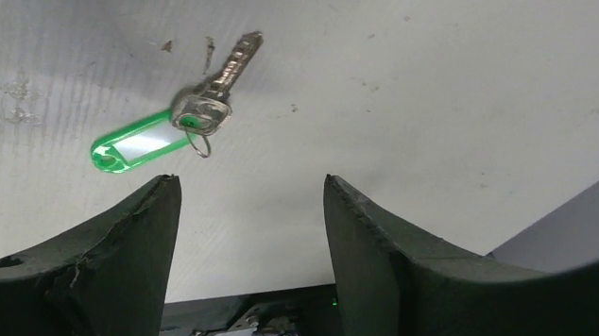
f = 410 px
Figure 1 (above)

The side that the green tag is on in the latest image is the left.
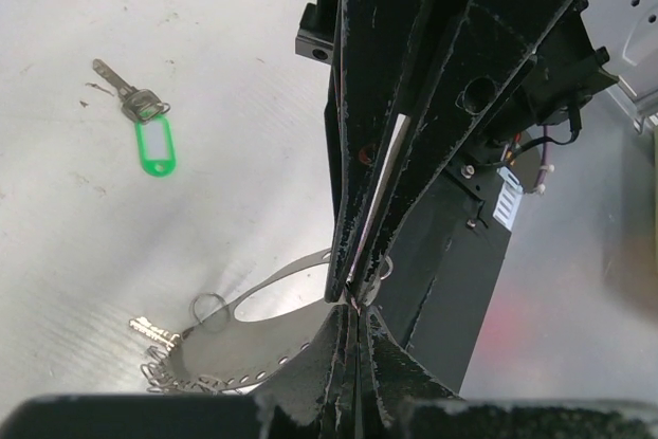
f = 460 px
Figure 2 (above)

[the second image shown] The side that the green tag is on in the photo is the left.
